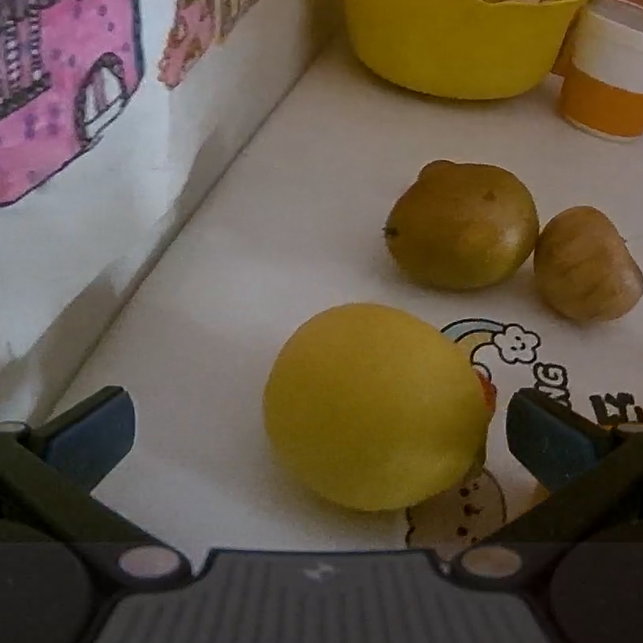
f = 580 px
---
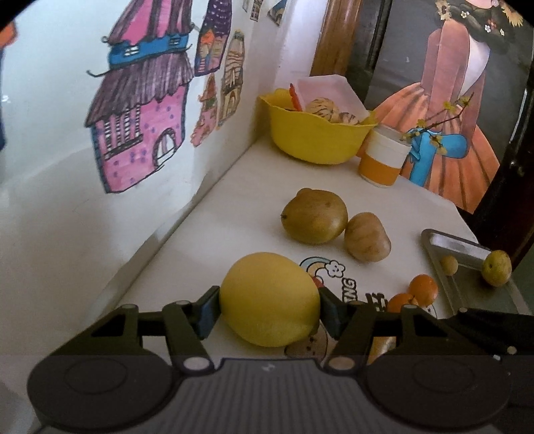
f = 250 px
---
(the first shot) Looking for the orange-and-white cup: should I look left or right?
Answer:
right
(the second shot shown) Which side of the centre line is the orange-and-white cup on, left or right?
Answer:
right
